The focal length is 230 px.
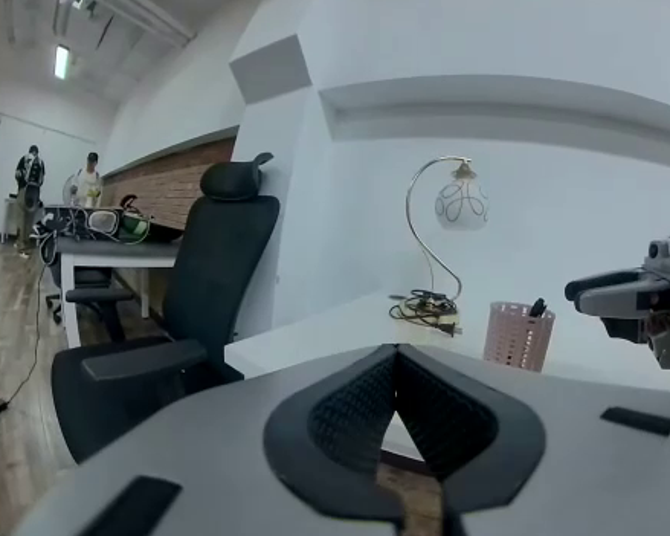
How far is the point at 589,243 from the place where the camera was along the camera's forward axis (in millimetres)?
440

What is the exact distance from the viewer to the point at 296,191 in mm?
799

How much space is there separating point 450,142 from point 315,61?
0.610 metres

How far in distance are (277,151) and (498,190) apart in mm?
803

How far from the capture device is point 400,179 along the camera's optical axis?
755 mm

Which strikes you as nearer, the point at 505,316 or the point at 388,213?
the point at 505,316

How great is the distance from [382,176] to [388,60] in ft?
1.414

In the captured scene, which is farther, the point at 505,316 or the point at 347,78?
the point at 347,78

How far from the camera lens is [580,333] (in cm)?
38.6

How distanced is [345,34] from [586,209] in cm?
115.3

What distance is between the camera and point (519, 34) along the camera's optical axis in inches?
13.60

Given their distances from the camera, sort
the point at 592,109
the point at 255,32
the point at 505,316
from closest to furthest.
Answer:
1. the point at 505,316
2. the point at 592,109
3. the point at 255,32

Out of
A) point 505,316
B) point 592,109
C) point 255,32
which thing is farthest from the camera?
point 255,32

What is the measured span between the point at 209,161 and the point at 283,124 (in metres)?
0.910

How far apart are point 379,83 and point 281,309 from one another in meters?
0.874

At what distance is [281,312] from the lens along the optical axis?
85.6 cm

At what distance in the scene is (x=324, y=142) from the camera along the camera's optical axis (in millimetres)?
852

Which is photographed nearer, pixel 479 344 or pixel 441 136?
pixel 479 344

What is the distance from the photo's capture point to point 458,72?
1.558 ft

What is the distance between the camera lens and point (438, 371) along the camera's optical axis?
0.266 ft

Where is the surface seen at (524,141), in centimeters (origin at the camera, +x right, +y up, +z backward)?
(60.7, 40.7, -51.2)

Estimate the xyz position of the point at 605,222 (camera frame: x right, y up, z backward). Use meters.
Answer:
(0.829, 0.107, -0.401)

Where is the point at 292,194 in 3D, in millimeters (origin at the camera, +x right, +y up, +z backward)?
(-154, 249, -785)
